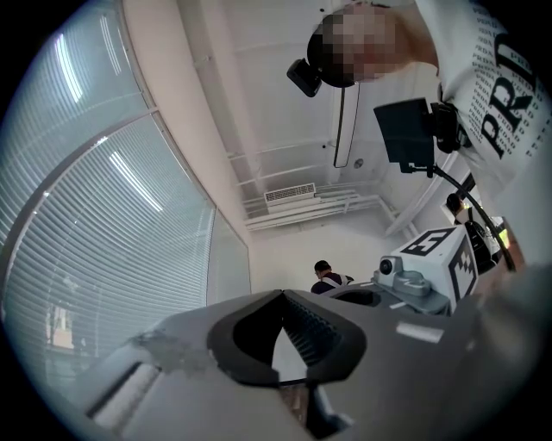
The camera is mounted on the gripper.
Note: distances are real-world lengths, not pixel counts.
Could you work out the distance between pixel (344, 108) and pixel (300, 213)? Reply in plain English.
The actual distance between pixel (344, 108) and pixel (300, 213) is close to 1.76 m.
Tell me how far into the scene pixel (205, 223) sits, measured from the camera. Reply in plain English.
From the viewpoint of this photo, pixel (205, 223) is 1.13 m away.
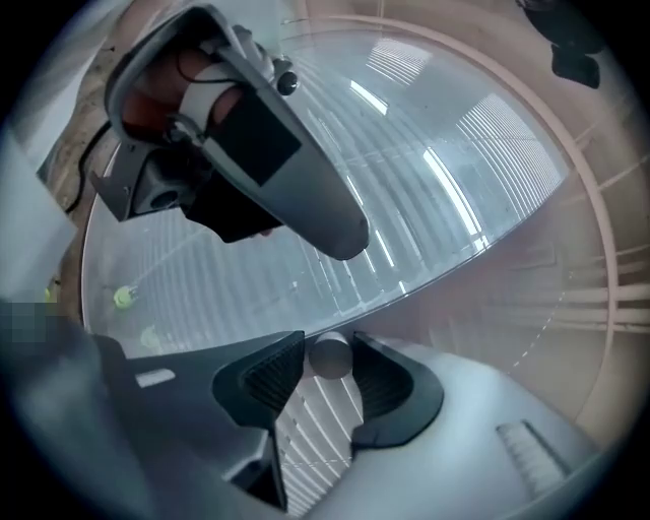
Could you work out the distance between the round grey wand near (332, 353) and pixel (224, 316)? Reply in plain English.
The actual distance between the round grey wand near (332, 353) and pixel (224, 316) is close to 0.15 m.
Tell me how far into the scene the round grey wand near (332, 353) sits, measured from the camera. Reply in plain English.
From the viewpoint of this photo, the round grey wand near (332, 353) is 0.09 m away.
